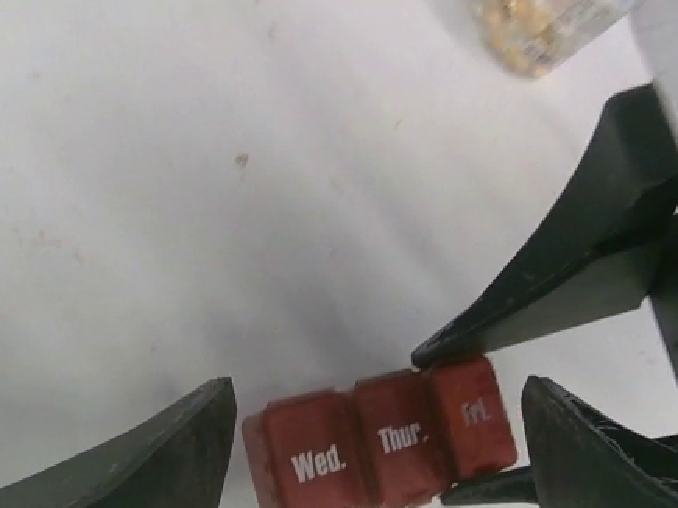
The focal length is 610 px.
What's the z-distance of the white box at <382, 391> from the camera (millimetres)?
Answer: Not visible
